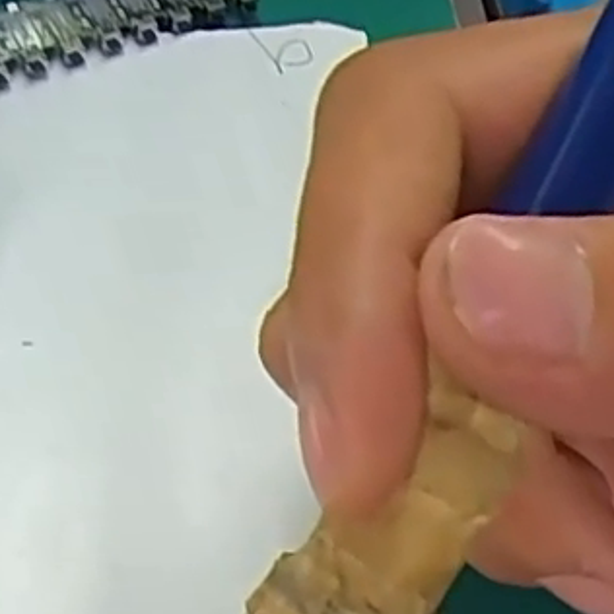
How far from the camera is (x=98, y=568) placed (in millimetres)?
195

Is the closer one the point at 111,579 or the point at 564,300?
the point at 564,300

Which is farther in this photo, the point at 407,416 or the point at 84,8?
the point at 84,8

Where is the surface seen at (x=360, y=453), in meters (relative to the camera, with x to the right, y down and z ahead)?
(0.006, 0.016, 0.120)

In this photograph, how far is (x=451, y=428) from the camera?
0.124m

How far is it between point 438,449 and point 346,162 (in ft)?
0.112

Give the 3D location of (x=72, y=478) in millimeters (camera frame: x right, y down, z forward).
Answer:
(-44, 32, 212)

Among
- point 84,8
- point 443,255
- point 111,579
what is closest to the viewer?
point 443,255

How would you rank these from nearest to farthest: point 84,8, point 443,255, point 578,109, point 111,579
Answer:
point 443,255, point 578,109, point 111,579, point 84,8

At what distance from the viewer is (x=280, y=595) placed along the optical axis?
4.94 inches

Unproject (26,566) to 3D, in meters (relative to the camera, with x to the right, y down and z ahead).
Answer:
(-0.049, 0.045, 0.197)

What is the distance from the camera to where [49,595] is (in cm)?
19.2

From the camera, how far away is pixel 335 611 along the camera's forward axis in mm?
122

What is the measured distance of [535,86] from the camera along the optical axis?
0.449 ft

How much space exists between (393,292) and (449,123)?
0.024 meters

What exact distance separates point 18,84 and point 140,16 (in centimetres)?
4.0

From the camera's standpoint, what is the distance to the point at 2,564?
0.198m

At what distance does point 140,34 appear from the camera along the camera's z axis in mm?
319

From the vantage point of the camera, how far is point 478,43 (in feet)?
0.459

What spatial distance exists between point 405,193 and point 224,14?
0.711ft

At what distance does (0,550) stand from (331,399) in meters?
0.103

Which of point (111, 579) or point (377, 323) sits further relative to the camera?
point (111, 579)
